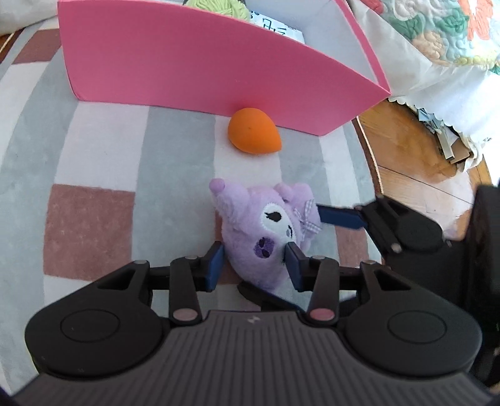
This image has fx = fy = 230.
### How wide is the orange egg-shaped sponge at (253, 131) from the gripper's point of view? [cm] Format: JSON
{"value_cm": 4.6}

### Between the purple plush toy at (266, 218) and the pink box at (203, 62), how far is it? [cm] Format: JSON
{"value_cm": 12.0}

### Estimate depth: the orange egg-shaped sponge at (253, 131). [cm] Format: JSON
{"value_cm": 19.4}

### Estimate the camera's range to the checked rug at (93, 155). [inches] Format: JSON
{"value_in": 6.1}

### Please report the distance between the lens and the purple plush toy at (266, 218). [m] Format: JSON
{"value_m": 0.147}

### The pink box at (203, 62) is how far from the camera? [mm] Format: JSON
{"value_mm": 149}

